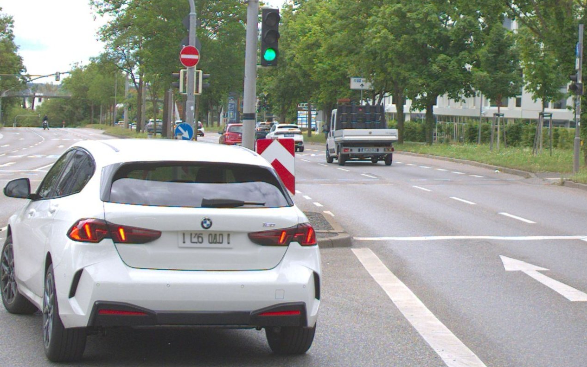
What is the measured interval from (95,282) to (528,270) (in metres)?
8.97

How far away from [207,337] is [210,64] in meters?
33.7

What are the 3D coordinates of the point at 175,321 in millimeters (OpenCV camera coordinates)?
(-710, 820, 9537)

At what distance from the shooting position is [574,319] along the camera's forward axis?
13206 millimetres

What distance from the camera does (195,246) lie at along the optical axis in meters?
9.66

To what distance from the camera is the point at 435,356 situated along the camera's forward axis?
11.2m

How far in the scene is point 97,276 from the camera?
961 centimetres

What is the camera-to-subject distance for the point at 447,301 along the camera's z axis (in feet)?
47.5

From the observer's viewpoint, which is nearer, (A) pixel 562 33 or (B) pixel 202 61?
(B) pixel 202 61

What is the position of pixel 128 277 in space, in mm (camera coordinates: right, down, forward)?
(-992, 560, 9581)

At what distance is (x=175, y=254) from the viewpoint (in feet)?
31.6

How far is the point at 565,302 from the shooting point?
47.8 feet

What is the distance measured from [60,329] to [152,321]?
932 millimetres

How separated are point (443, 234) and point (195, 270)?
548 inches

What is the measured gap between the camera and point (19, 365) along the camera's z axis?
10819 mm

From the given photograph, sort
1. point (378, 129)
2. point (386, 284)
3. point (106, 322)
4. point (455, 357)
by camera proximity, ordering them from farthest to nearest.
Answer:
point (378, 129), point (386, 284), point (455, 357), point (106, 322)

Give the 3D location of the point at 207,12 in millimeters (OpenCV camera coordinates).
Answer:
(-2698, -5321, 49758)

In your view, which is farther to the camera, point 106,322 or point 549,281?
point 549,281

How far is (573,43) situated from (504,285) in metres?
33.9

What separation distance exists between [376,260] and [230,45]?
30.9 meters

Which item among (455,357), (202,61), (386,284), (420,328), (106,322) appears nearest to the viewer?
(106,322)

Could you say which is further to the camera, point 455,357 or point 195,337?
point 455,357

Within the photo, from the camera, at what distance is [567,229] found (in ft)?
78.5
